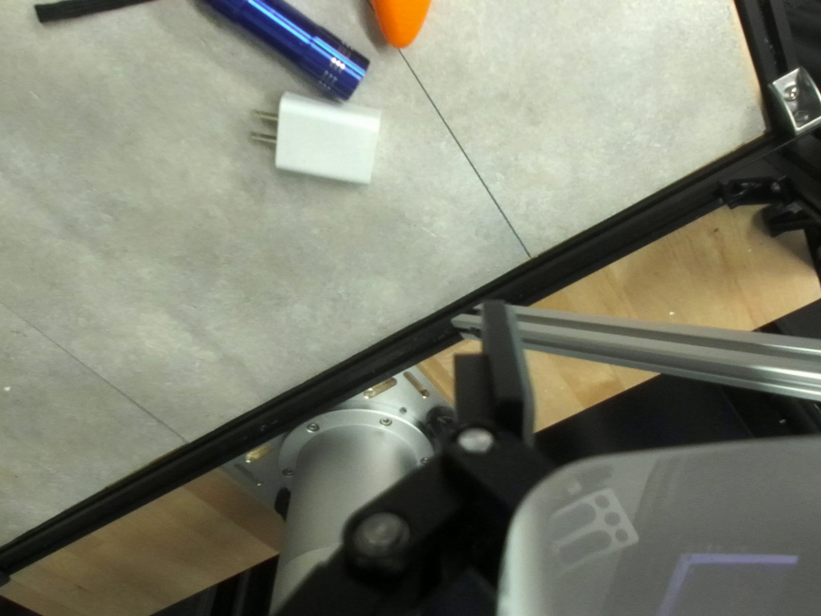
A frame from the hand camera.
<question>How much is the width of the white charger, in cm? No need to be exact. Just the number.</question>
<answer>5</answer>
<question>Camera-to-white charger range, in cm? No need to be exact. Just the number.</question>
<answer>32</answer>
